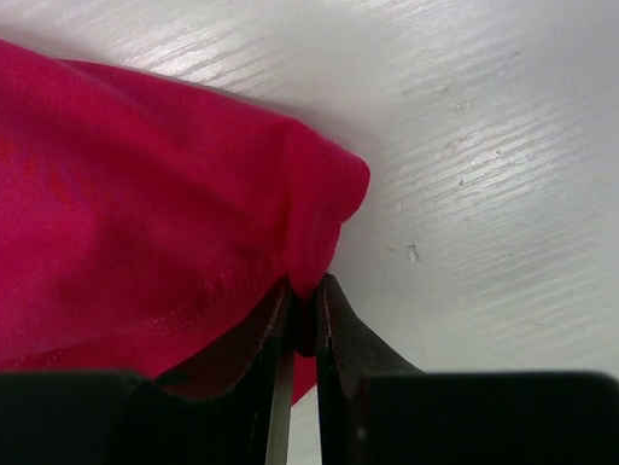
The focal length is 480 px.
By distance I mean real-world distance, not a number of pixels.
Distance between pixel (482, 361) and pixel (161, 0) please 14.3 cm
Distance between pixel (191, 364) and pixel (268, 370) please 1.4 cm
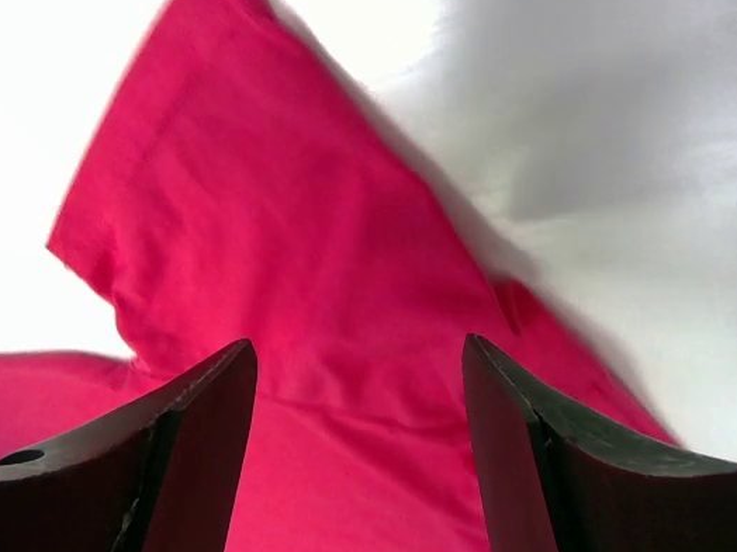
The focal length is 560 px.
Distance between pixel (554, 156) and pixel (556, 264) please 3.7 cm
Distance between pixel (139, 306) and pixel (502, 62) please 19.0 cm
